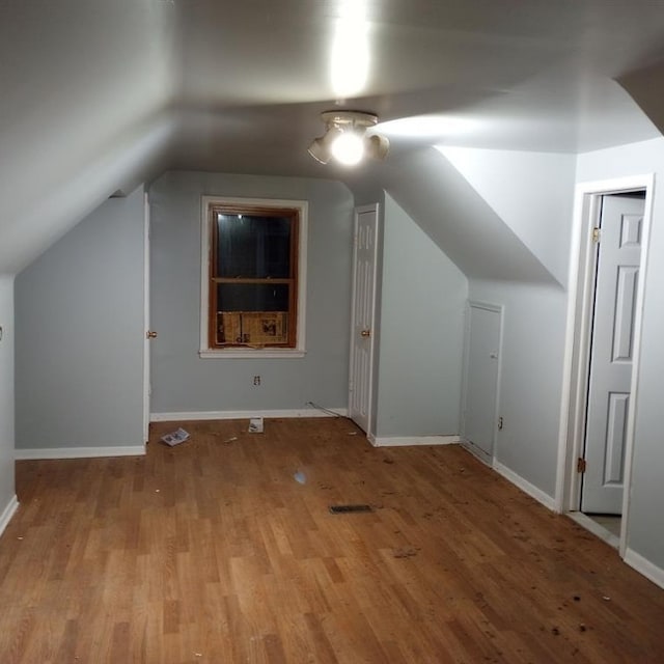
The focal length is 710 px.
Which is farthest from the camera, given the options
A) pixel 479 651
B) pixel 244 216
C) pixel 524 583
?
pixel 244 216

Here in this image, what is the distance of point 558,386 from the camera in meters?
4.32

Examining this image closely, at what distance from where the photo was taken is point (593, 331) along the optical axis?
4148 millimetres

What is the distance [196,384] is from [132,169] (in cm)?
262

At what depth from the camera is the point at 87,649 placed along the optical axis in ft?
9.02

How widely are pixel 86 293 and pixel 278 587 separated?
108 inches

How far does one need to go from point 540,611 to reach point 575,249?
80.0 inches

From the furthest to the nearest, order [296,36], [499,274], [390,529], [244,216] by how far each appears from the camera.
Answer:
[244,216] > [499,274] > [390,529] > [296,36]

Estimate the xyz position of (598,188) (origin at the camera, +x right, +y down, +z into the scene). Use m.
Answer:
(1.47, -0.79, 3.91)

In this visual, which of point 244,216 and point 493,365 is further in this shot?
point 244,216

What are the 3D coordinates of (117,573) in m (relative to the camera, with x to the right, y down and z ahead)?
(-1.03, 1.16, 3.40)

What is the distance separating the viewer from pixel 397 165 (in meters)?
4.64

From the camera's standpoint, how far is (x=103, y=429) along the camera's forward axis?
17.0 ft

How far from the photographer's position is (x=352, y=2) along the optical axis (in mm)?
1676

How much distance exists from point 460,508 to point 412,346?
1.58 metres

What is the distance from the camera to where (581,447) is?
427cm

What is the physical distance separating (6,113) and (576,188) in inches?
129

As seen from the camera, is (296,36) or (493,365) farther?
(493,365)

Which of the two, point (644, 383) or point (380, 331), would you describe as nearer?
point (644, 383)

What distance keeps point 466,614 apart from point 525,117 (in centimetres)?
220

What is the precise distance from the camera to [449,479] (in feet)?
16.1

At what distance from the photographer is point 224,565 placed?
3.51 meters

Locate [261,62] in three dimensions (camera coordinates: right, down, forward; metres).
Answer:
(-0.23, -0.88, 2.30)
